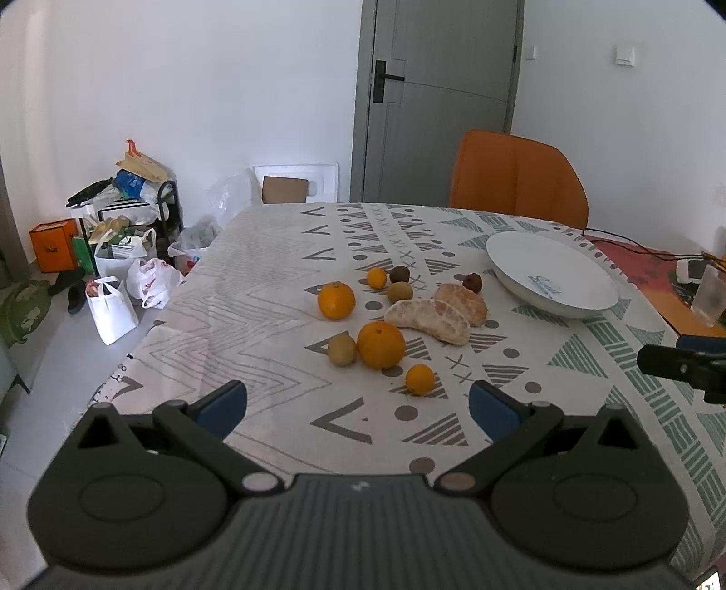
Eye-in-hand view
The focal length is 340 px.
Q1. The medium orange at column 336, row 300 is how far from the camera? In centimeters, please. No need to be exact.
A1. 33 cm

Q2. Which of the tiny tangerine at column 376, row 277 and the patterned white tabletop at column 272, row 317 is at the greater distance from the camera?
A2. the tiny tangerine

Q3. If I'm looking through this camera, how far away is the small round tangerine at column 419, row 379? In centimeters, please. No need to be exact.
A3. 27 cm

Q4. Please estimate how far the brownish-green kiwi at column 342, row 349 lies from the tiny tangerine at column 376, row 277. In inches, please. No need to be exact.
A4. 5 in

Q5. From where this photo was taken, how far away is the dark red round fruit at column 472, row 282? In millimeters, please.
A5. 395 mm

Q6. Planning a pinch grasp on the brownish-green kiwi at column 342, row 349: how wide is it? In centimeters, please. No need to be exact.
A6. 3 cm

